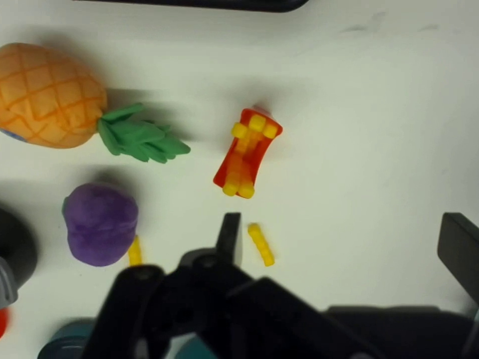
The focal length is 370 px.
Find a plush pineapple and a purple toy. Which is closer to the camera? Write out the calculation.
Plush pineapple: at (38, 90), depth ≈ 28.4 cm
Purple toy: at (100, 210), depth ≈ 34.1 cm
Compare the depths: 28.4 < 34.1
Closer to the camera: plush pineapple
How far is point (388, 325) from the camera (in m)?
0.091
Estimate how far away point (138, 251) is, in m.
0.411
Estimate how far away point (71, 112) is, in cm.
29.6
